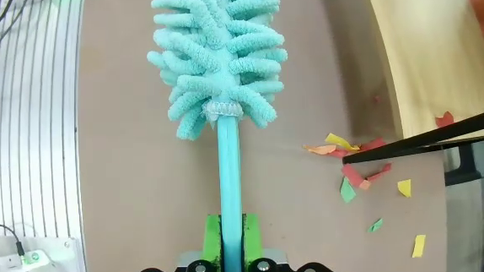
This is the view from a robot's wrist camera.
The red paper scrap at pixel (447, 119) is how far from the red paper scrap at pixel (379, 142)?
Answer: About 164 millimetres, straight-line.
